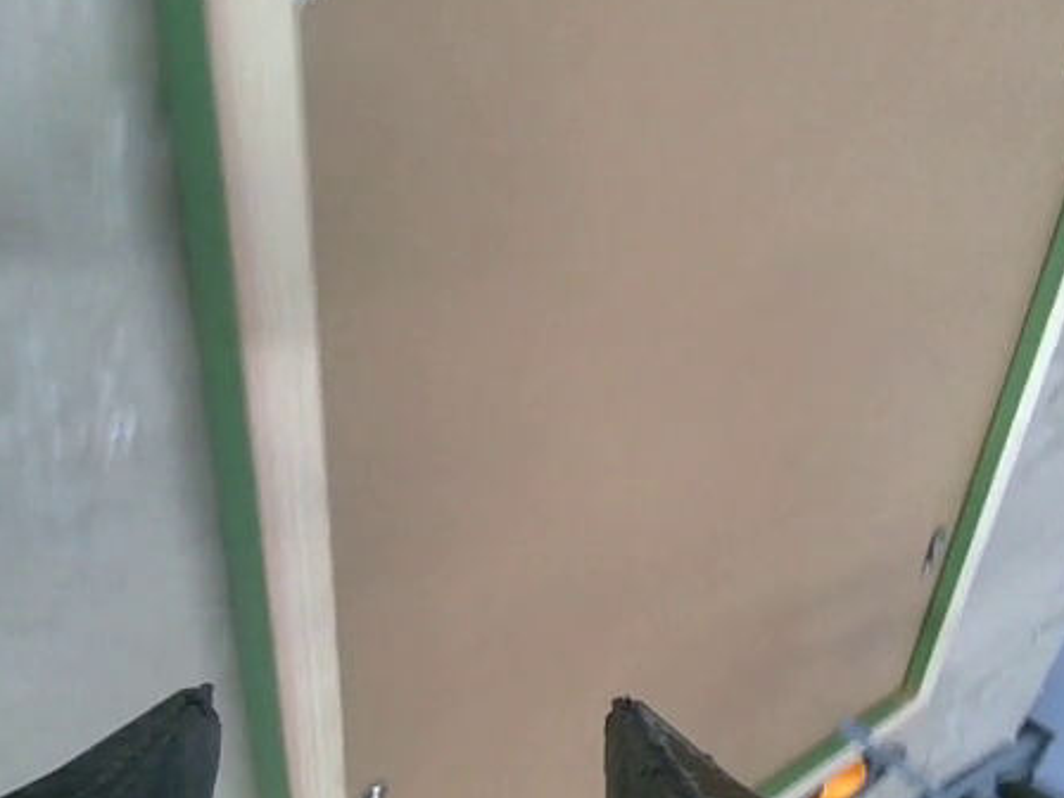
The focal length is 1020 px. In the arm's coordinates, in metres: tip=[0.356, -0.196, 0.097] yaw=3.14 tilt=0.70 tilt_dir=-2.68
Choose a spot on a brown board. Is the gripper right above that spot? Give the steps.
Brown board: pixel (692, 181)
Going straight down, the gripper lands at: (171, 490)
Gap right in the image ≈ 0.134 m
Gap up in the image ≈ 0.046 m
Image right, in the arm's axes = (cos(yaw), sin(yaw)) = (cos(3.14), sin(3.14)) = (-1.000, 0.002)
Image up, in the arm's axes = (-sin(yaw), cos(yaw)) = (-0.002, -1.000)
Move = gap right × image right + gap up × image up = 0.134 × (-1.000, 0.002) + 0.046 × (-0.002, -1.000) = (-0.134, -0.046) m
New position = tip + move = (0.356, -0.196) + (-0.134, -0.046) = (0.222, -0.242) m
Distance to move = √((-0.134)² + (-0.046)²) = 0.142 m
Lined up (within 0.02 m)? 0.142 ≥ 0.02, so no
